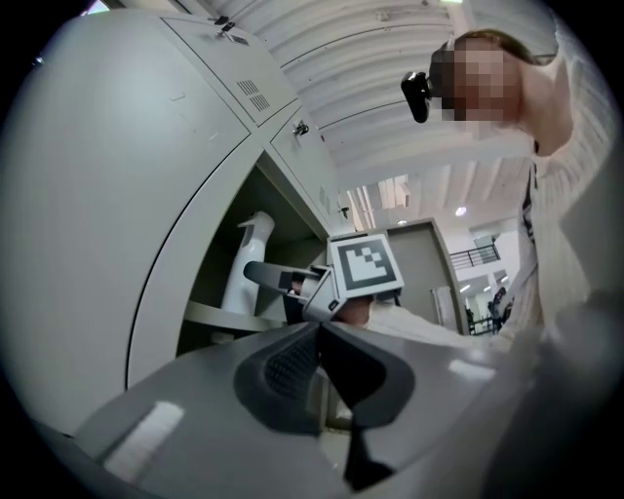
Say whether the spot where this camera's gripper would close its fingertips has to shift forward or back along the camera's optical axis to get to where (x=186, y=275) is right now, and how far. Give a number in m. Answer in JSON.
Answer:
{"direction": "back", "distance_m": 0.027}

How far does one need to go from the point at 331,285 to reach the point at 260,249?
165 millimetres

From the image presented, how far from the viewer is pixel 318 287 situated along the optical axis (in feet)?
0.463

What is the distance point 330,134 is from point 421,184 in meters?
2.744

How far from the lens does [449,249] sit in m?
3.095

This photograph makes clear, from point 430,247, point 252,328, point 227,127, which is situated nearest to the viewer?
point 227,127

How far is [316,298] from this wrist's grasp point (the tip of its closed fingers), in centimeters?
3.0

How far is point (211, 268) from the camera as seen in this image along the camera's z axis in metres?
0.443

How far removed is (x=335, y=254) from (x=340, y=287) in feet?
0.119

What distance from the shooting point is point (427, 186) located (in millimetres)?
2795

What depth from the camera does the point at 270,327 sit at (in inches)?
8.18

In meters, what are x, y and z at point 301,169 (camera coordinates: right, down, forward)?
(-0.028, -0.174, 0.290)

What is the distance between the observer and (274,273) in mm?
169

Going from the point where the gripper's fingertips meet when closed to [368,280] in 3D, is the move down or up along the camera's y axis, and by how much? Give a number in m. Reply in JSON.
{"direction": "up", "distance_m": 0.025}

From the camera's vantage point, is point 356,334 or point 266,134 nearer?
point 356,334

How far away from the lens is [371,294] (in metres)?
0.131

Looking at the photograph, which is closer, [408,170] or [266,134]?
[266,134]

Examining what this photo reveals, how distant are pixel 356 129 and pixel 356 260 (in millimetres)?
1734

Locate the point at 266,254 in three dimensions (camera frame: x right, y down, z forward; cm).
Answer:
(-16.4, 1.6, 48.5)

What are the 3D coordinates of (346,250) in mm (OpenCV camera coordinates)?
(34, 1, 154)

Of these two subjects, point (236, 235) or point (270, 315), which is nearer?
point (270, 315)

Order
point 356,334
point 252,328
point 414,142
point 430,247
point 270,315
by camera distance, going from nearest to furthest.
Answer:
point 356,334, point 252,328, point 430,247, point 270,315, point 414,142

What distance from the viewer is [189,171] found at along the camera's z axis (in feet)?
0.295

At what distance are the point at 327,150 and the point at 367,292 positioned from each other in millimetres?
635

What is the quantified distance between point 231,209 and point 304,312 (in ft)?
1.035

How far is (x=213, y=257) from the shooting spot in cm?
45.6

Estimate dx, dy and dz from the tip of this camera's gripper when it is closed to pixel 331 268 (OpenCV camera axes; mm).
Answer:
(8, -35, 38)
